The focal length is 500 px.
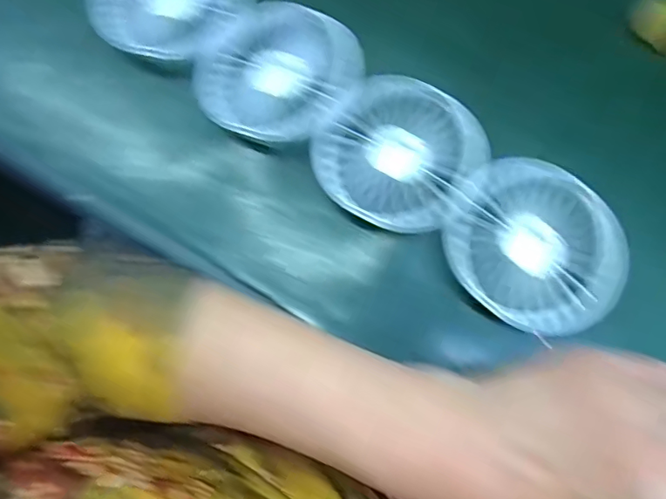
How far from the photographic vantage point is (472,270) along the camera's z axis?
0.908 feet

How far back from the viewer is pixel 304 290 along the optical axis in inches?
11.44

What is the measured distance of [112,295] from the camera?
220 mm

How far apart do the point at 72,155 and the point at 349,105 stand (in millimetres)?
170

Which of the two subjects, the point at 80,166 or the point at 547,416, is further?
the point at 80,166

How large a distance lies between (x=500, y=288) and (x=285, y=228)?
126mm

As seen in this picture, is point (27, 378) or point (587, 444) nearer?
point (587, 444)

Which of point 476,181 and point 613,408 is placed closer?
point 613,408

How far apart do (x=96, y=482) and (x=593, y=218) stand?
272mm

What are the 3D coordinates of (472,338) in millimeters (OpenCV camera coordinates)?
(77, 49, 280)

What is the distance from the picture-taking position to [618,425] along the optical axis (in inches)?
6.80

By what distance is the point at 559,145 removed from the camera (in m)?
0.393

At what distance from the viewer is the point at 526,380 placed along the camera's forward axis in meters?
0.191

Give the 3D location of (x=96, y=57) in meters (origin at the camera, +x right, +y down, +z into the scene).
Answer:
(-0.148, -0.120, 0.313)

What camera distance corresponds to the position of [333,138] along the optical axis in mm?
296

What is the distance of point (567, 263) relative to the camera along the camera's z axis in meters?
0.281

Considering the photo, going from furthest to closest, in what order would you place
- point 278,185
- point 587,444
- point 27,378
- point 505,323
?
point 278,185
point 505,323
point 27,378
point 587,444

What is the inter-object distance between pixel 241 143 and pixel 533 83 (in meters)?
0.241

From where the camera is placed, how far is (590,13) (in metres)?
0.385

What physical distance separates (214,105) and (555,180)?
0.205 m

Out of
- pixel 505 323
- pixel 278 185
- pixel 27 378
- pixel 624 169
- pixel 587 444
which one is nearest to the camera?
pixel 587 444

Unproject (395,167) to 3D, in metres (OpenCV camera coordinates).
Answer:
(0.036, -0.047, 0.294)

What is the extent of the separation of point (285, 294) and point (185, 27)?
0.178 metres
